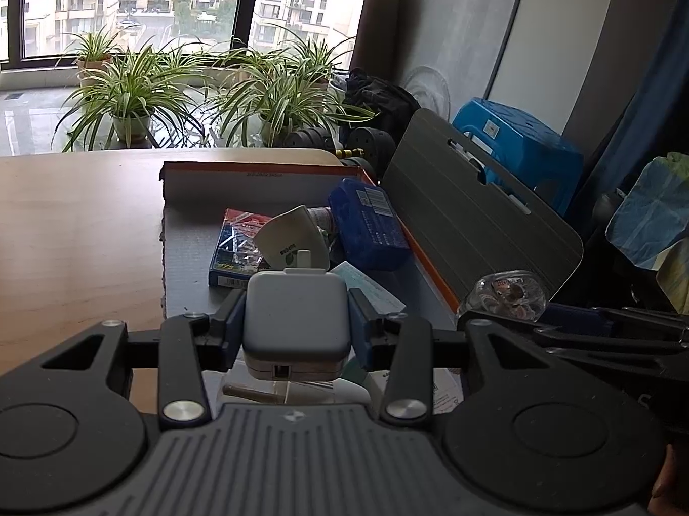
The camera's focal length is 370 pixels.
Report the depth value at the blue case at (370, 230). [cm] Around 33.0 centimeters.
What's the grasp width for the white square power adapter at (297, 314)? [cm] Roughly 3.4 centimeters.
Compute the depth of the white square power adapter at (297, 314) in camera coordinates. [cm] I'd say 11.7 centimeters.
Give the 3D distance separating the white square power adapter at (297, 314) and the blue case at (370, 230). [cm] Estimated: 22.3 centimeters.
